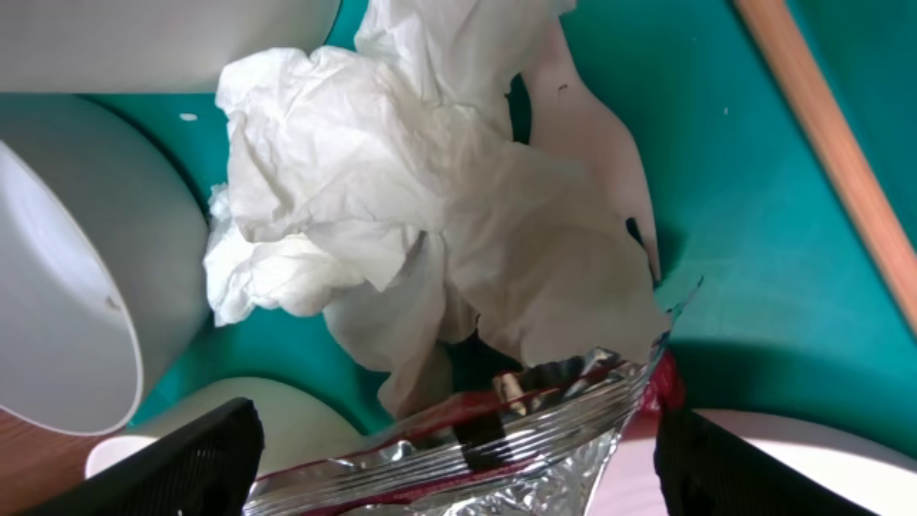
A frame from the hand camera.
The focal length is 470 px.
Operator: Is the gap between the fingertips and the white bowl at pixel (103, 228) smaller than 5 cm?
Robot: No.
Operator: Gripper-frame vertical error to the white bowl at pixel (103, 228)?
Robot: Up: 2.8 cm.
